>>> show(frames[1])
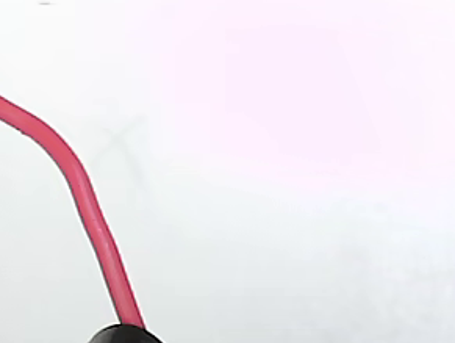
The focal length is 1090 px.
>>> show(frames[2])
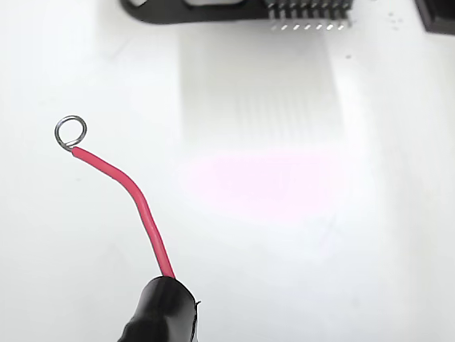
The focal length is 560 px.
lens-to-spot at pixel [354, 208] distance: 28 centimeters
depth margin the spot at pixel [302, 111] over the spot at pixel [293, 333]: 6 centimeters
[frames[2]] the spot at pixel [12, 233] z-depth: 28 centimeters
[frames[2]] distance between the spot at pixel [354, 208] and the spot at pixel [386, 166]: 3 centimeters
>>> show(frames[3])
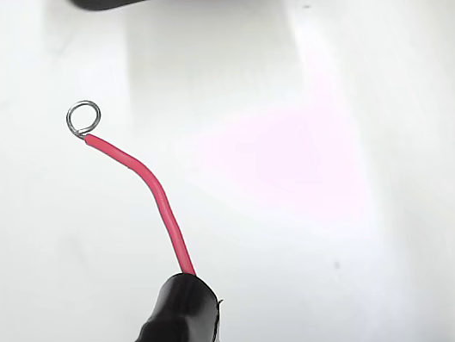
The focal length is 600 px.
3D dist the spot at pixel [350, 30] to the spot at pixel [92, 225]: 18 centimeters
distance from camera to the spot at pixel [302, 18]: 33 centimeters
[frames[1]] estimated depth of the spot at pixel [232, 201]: 25 centimeters
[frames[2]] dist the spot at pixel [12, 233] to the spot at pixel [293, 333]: 16 centimeters
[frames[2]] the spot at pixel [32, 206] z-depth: 28 centimeters
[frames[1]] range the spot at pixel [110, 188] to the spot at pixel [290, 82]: 5 centimeters
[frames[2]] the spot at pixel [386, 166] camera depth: 30 centimeters
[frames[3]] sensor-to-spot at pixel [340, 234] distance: 27 centimeters
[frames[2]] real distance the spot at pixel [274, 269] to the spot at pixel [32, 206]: 13 centimeters
